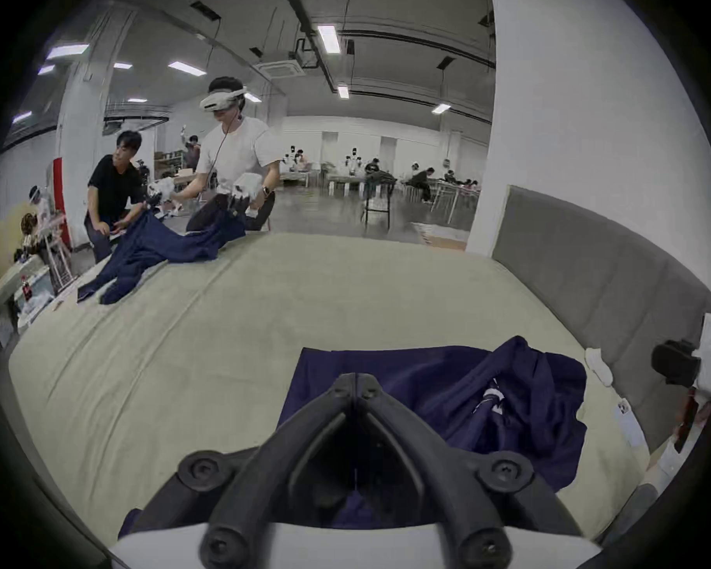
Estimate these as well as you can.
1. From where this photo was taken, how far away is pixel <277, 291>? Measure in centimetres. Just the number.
53.4
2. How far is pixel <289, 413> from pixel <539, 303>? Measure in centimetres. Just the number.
84.7
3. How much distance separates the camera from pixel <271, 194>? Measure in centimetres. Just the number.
123.8
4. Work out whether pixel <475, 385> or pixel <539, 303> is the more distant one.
pixel <539, 303>
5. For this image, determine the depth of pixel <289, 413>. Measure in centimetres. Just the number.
26.6
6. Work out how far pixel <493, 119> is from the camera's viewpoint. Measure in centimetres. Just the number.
101.1
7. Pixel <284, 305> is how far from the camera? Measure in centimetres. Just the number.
48.9
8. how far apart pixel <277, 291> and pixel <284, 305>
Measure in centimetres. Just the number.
6.3
